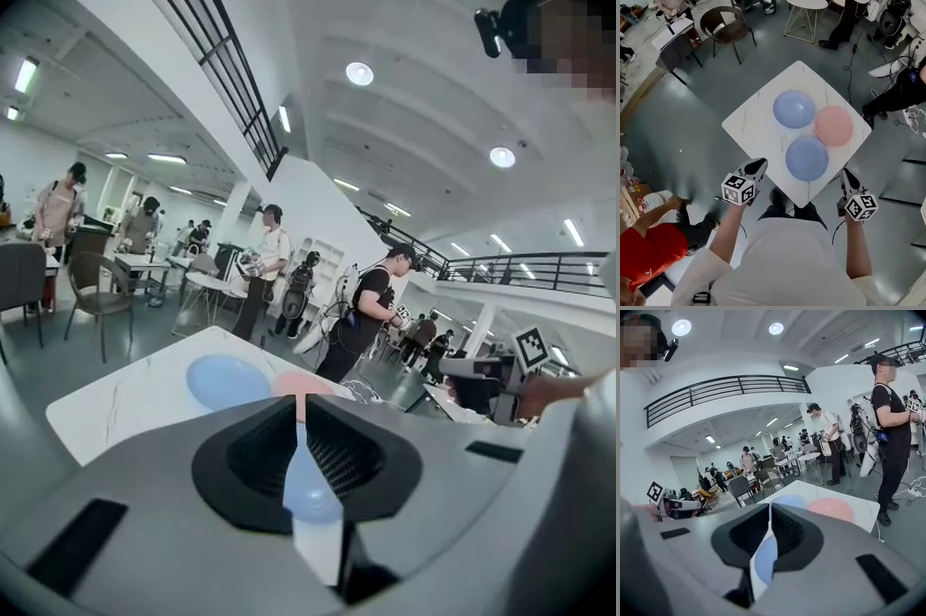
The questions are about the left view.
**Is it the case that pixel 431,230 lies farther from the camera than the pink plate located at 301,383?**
Yes.

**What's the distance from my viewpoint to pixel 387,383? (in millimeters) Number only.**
3196

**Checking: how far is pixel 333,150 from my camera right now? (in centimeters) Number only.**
551.3

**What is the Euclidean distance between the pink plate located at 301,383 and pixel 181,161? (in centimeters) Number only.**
441.7

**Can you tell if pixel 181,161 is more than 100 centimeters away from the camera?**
Yes.

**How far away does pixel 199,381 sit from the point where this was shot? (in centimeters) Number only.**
43.4

